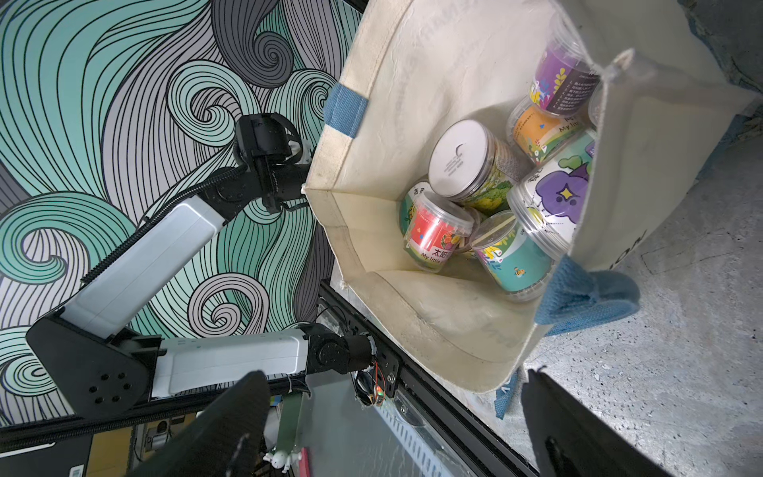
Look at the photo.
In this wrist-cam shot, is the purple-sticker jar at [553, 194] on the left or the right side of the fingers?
right

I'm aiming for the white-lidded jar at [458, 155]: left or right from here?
right

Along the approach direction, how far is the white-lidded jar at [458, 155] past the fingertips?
10.0 in

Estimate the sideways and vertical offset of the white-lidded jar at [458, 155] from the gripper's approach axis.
right by 3.1 in / up by 1.1 in

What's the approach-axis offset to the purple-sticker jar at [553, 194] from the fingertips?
6.3 in

